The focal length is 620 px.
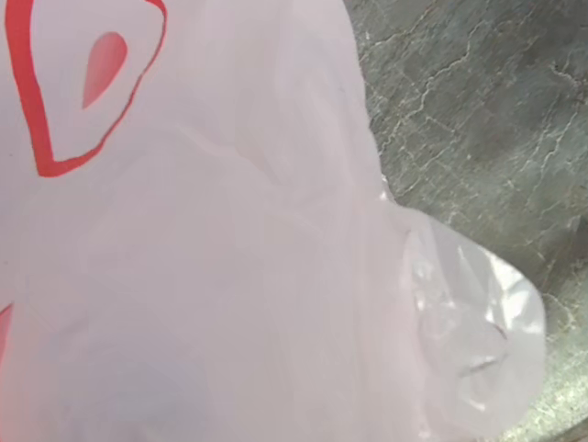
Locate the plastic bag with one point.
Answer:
(109, 277)

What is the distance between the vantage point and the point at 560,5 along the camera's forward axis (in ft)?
0.829

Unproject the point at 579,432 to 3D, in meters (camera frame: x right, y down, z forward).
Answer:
(0.121, 0.083, 0.257)

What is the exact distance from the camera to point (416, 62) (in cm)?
25.4

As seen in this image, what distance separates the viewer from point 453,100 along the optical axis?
25.4 centimetres

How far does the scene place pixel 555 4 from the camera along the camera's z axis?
0.829 feet

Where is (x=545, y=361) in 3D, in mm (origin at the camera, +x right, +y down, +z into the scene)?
(107, 55, 257)

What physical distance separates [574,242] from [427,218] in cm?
6.4

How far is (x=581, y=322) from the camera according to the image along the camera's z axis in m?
0.256

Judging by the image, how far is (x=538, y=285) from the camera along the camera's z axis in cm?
25.5

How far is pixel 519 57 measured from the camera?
0.831 feet

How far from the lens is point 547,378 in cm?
25.7
